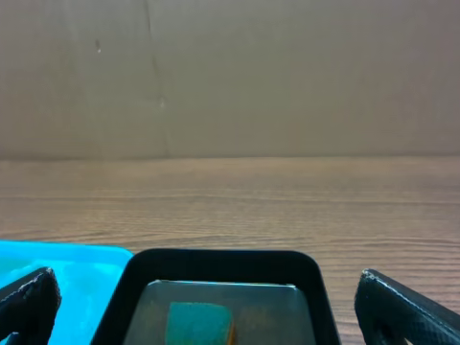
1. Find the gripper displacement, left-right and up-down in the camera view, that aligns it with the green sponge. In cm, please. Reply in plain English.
It needs 0.4 centimeters to the left and 14.9 centimeters down.
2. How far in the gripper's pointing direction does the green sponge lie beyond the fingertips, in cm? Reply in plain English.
Estimated 11.0 centimeters.
